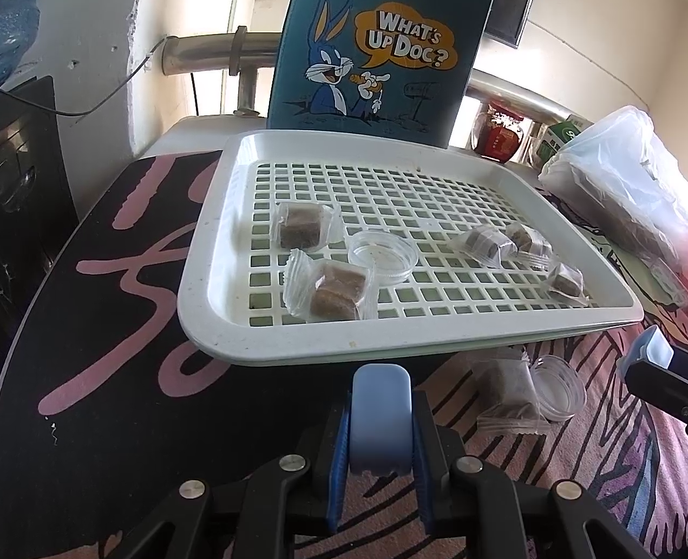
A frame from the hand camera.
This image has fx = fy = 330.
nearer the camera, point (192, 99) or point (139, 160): point (139, 160)
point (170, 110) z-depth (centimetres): 45
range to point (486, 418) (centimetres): 13
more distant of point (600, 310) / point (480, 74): point (480, 74)
